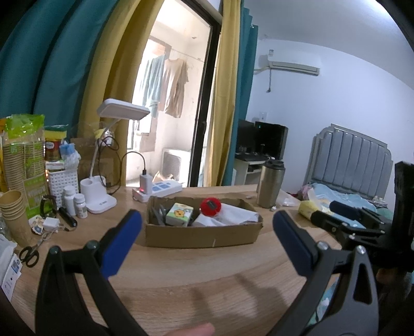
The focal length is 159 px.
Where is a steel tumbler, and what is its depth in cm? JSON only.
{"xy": [270, 185], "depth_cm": 51.7}
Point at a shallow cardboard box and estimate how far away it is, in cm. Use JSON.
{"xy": [202, 238], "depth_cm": 30.3}
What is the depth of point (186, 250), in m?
0.307
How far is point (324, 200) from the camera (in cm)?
117.1
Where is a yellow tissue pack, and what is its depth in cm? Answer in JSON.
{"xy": [309, 208], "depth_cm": 45.4}
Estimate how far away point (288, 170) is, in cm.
208.6
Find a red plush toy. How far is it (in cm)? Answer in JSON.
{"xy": [210, 206], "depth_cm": 36.9}
